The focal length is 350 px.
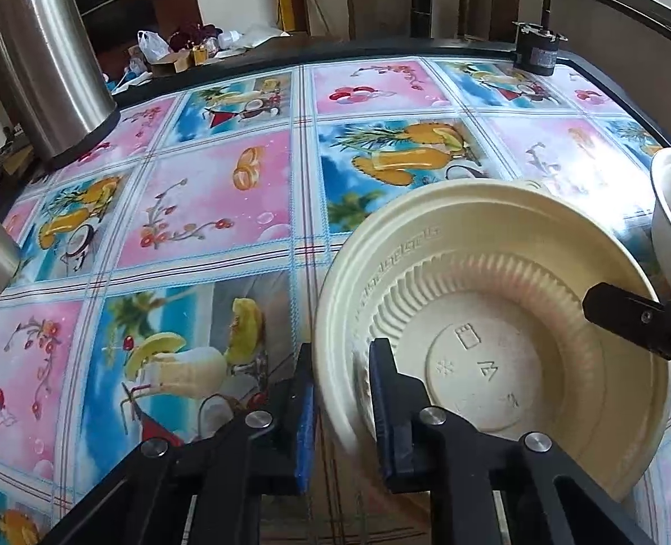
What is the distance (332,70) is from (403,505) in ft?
1.323

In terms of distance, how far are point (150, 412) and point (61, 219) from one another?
0.224m

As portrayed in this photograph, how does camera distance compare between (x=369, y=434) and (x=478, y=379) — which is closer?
(x=369, y=434)

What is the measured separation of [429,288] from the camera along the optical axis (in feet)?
0.493

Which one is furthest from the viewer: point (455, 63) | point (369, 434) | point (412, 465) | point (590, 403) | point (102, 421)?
point (455, 63)

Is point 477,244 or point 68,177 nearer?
point 477,244

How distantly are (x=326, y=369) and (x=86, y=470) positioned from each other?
15.4cm

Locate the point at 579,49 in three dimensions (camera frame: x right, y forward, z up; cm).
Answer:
(97.7, 91.3, 88.3)

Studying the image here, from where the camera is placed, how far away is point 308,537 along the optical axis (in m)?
0.109

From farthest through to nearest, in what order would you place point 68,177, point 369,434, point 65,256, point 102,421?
1. point 68,177
2. point 65,256
3. point 102,421
4. point 369,434

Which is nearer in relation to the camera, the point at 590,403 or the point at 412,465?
the point at 412,465

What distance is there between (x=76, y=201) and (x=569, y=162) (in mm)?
445

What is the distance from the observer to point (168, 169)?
0.264 metres

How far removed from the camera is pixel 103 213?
24.2cm

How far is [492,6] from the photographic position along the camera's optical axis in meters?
1.005

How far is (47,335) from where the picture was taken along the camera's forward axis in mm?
176

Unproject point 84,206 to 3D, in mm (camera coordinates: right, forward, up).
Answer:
(-230, 252, 58)

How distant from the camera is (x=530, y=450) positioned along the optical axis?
6.1 centimetres

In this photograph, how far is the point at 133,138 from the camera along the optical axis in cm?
31.1

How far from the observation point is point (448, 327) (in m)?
0.147

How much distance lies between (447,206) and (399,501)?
0.111 m

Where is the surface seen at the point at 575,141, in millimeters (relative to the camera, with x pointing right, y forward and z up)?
(223, 249, 121)

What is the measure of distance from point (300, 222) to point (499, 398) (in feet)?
0.483
